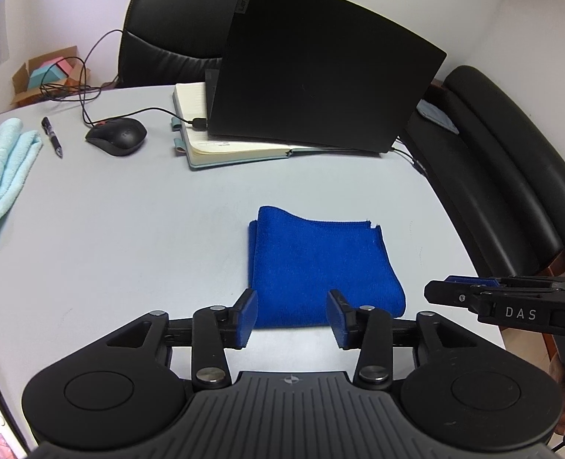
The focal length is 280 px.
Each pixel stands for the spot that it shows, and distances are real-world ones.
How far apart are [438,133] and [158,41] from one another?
5.365 feet

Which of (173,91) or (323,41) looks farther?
(173,91)

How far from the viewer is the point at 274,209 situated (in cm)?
29.8

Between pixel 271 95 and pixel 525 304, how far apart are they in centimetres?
33.1

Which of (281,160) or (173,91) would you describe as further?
(173,91)

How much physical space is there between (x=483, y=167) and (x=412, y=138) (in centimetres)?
55.2

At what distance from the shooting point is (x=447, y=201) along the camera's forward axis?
4.483 ft

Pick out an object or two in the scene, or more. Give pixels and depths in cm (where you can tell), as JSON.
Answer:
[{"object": "black sofa", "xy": [508, 162], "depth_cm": 133.0}, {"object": "blue towel", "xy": [316, 266], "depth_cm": 29.8}, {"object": "open notebook", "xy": [227, 148], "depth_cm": 35.0}, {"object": "grey table", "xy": [138, 244], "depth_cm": 27.2}, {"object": "mouse", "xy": [118, 135], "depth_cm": 32.1}, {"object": "pen", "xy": [52, 137]}]

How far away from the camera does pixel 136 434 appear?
0.038 meters

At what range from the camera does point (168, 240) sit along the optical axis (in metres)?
0.285

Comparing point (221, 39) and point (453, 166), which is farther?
point (453, 166)

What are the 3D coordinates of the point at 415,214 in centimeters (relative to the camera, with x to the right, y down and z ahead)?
(21.1, -2.4, 40.6)

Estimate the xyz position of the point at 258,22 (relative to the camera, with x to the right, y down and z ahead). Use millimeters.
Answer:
(-27, -218, 232)

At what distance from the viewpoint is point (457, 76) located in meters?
1.626

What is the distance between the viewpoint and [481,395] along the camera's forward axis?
0.141ft

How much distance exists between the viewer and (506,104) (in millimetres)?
1341

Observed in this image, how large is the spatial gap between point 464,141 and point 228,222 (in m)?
1.960

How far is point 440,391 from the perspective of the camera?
0.049m
